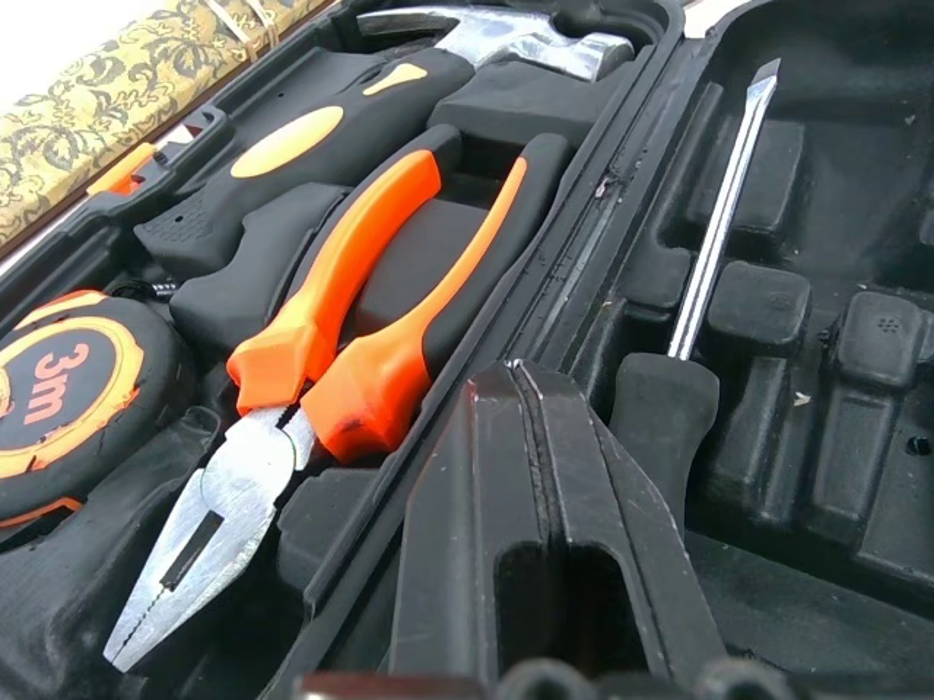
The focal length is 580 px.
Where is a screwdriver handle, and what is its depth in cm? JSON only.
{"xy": [329, 146], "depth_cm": 16.5}
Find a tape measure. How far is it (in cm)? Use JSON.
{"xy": [95, 371], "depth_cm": 12.8}
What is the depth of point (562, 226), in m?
0.127
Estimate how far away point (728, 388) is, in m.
0.110
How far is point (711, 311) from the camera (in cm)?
11.4
